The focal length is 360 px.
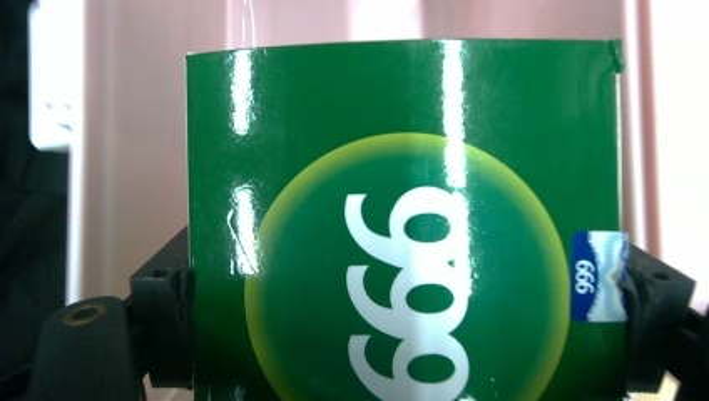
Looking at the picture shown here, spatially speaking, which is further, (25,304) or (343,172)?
(25,304)

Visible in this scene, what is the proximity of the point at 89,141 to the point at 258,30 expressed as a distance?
0.513 ft

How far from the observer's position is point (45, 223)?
21.4cm

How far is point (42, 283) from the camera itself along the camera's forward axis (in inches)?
8.48

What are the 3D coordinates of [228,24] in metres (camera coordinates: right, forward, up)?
(-0.077, 0.222, 0.108)

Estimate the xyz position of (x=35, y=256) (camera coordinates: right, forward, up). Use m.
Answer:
(-0.190, 0.216, -0.034)

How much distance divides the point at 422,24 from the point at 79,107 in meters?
0.203

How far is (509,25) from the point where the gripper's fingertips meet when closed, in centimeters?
19.6

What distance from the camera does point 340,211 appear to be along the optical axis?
6.4cm

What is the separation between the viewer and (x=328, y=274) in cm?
6.5

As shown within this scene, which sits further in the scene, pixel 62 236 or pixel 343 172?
pixel 62 236

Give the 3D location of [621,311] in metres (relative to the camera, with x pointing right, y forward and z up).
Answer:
(0.049, 0.067, -0.021)

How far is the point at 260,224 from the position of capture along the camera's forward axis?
0.065m

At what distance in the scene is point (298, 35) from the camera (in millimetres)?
225

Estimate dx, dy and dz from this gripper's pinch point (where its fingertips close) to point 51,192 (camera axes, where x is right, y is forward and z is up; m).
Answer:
(-0.185, 0.098, 0.011)

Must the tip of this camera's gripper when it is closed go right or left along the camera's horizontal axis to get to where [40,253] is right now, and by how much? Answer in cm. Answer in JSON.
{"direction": "left", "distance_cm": 19.6}

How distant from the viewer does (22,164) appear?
8.76 inches

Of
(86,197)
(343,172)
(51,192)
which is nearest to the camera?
(343,172)

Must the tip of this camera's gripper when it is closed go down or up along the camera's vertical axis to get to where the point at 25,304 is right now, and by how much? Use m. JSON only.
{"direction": "down", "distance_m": 0.056}

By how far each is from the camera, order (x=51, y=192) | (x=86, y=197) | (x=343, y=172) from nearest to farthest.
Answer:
(x=343, y=172)
(x=86, y=197)
(x=51, y=192)

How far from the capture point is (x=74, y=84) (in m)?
0.093

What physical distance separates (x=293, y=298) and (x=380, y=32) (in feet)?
0.685

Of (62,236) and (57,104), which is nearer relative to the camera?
(57,104)

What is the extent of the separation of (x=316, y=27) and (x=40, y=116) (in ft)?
0.527

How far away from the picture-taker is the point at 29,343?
0.218m
